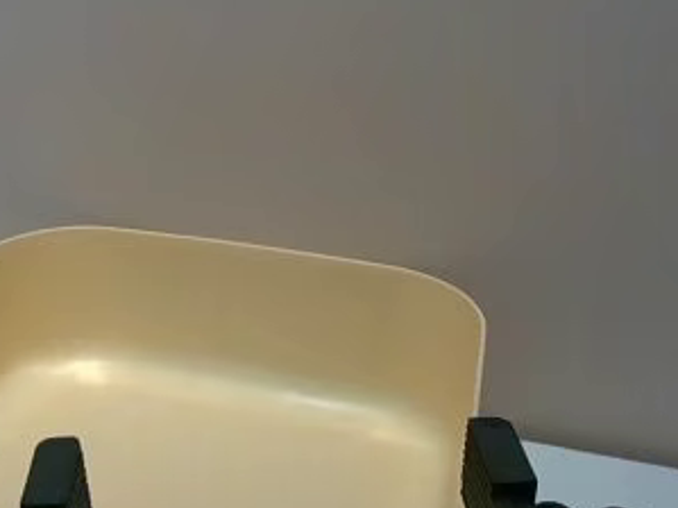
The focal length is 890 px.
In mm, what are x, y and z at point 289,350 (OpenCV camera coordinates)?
(-26, 49, 448)

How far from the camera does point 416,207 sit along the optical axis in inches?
16.79

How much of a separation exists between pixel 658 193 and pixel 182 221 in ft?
0.740

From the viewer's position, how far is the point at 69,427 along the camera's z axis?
0.425 meters

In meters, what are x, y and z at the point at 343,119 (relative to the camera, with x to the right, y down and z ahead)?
(0.001, -0.062, 0.415)

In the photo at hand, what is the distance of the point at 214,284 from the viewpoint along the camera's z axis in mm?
445

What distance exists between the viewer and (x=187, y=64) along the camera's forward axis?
1.371 feet

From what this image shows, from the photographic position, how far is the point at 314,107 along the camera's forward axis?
1.363ft

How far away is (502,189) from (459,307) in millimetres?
57

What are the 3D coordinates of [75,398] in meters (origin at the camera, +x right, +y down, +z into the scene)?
(-0.135, 0.074, 0.445)

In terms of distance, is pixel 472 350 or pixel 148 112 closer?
pixel 472 350

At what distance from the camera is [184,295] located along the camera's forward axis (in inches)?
17.72

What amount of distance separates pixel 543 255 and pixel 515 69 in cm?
8.9

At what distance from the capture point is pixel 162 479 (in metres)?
0.396

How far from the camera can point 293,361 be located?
1.475 ft

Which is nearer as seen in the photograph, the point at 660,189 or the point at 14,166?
the point at 660,189

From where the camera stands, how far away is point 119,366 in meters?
0.463

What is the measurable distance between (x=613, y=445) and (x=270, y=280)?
0.191 metres

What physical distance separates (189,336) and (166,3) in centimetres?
16.7

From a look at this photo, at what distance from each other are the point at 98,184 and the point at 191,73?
8.2 centimetres
